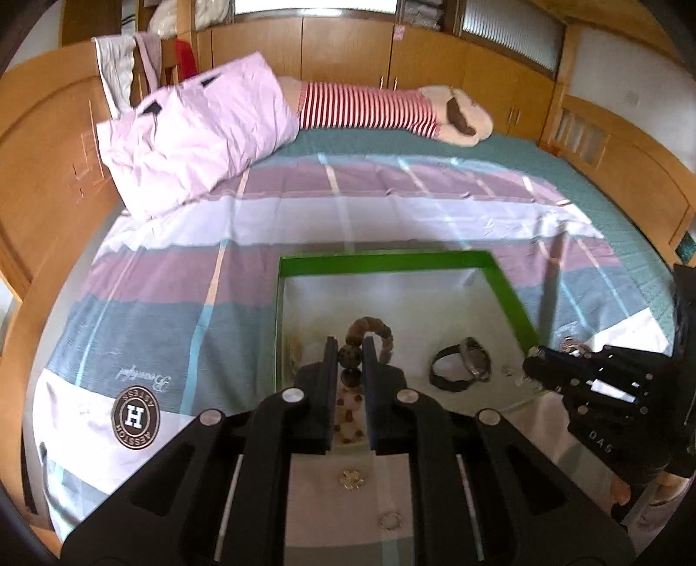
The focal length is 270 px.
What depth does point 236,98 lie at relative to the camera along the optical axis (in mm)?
533

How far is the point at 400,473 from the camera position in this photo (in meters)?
0.21

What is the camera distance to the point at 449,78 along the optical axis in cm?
95.1

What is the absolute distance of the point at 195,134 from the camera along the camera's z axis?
446mm

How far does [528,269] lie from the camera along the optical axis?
416mm

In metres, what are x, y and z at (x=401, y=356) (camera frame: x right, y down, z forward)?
(0.063, 0.093, 0.299)

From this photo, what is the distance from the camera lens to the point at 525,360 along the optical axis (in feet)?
0.55

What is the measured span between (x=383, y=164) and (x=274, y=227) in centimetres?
35.9

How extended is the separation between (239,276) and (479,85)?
1.41 m

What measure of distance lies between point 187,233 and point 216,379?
0.29 metres

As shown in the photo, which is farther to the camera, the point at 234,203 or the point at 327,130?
the point at 327,130

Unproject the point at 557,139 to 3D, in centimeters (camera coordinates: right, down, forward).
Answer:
(130.4, -85.7, 110.5)

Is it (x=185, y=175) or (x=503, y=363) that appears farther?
(x=185, y=175)

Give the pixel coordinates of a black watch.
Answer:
(460, 364)

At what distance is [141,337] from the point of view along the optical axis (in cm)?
27.8

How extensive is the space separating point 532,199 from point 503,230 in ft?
0.91

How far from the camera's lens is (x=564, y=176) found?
881 millimetres

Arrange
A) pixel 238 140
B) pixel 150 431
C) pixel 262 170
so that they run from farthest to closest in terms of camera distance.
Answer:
pixel 262 170 > pixel 238 140 > pixel 150 431
